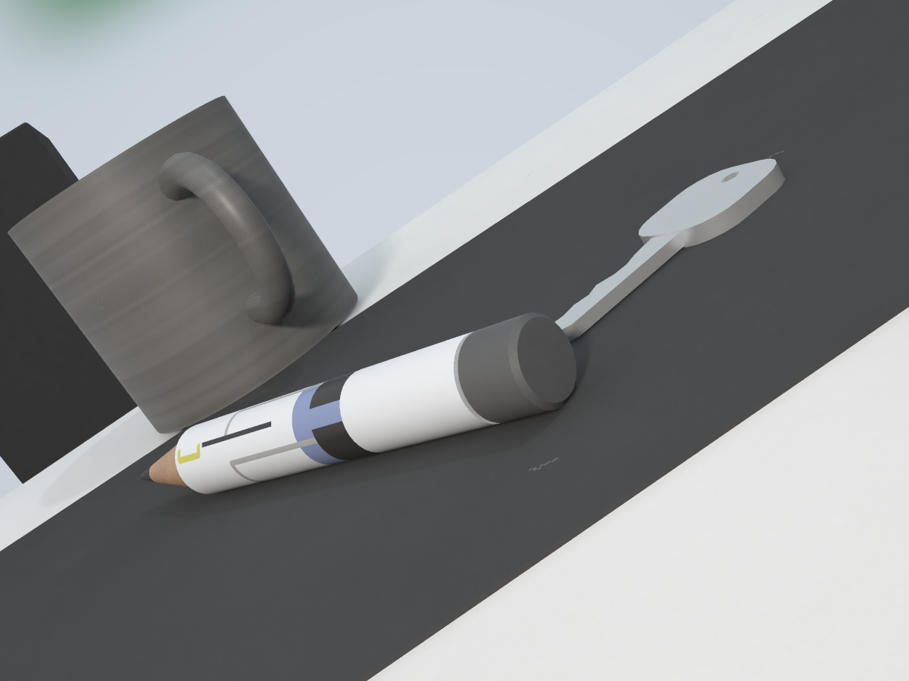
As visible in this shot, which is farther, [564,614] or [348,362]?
[348,362]

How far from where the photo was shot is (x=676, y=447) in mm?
135

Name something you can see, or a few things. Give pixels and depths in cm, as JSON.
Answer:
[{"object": "key", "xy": [679, 231], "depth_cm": 20.3}]

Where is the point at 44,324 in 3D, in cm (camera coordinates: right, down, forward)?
(-72.8, -2.9, 186.5)

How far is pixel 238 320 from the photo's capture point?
1.030 ft

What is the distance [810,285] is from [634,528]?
2.10 inches

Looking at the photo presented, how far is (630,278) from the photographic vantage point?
0.198m

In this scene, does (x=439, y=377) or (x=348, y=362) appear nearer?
(x=439, y=377)

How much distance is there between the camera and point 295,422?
20.1 cm

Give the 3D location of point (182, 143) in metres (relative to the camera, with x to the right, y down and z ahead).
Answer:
(-0.080, -0.058, 0.308)

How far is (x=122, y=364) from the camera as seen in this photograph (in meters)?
0.325

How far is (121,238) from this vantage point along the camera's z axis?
30.4 centimetres

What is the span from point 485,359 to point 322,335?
0.551 feet

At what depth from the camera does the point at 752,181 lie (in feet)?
0.667

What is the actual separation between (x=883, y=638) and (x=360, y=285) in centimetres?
30.1

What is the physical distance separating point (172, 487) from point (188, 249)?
0.075m

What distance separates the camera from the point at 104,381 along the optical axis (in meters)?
1.905

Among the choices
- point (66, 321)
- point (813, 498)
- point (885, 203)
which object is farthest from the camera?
point (66, 321)
